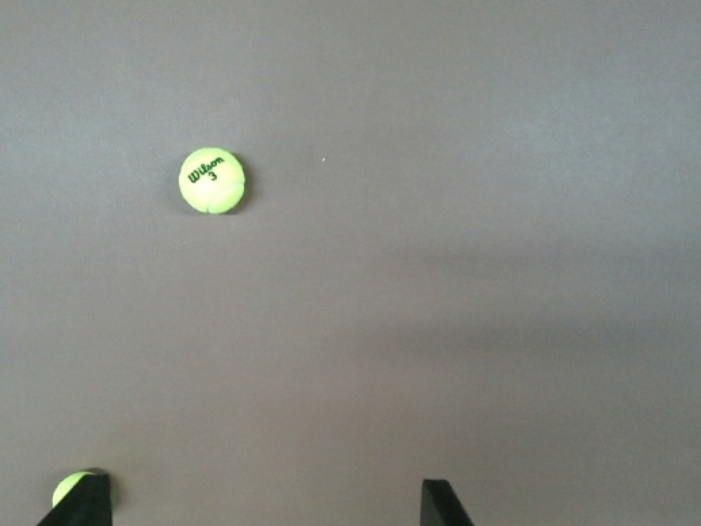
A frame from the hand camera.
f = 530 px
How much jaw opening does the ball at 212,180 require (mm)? 70 mm
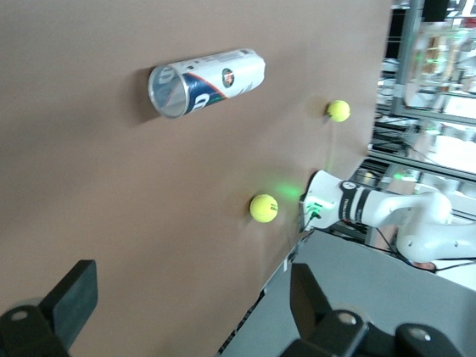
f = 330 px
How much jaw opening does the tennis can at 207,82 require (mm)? 72 mm
